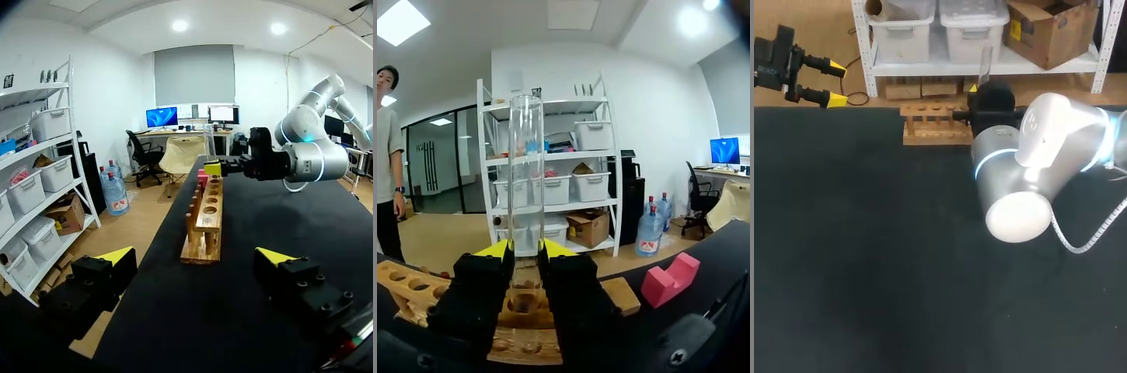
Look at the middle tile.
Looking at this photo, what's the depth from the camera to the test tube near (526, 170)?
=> 0.10 m.
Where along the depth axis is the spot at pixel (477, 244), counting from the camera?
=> 1.76 m.
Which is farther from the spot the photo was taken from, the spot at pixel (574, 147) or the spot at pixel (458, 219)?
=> The spot at pixel (458, 219).
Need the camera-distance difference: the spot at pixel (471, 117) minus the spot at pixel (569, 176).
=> 1.48 m.
